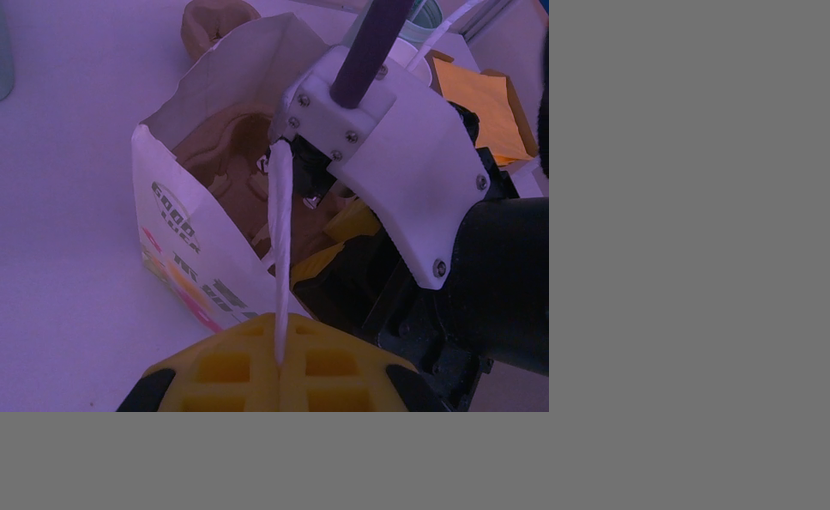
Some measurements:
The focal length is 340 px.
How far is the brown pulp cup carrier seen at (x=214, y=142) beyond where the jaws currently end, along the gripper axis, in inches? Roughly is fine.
~5 in.
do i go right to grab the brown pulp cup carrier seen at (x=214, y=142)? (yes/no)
No.
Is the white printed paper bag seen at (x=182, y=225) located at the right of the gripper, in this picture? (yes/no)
No.
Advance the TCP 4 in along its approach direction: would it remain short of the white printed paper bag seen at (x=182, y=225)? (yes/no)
No.
